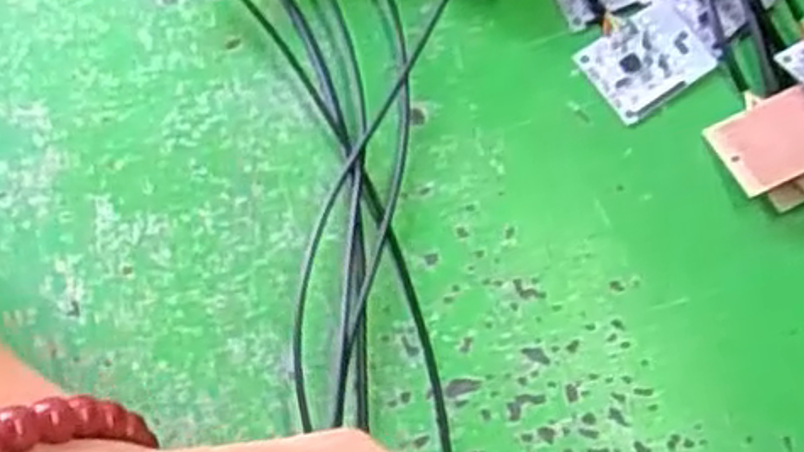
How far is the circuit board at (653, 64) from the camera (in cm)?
30.5
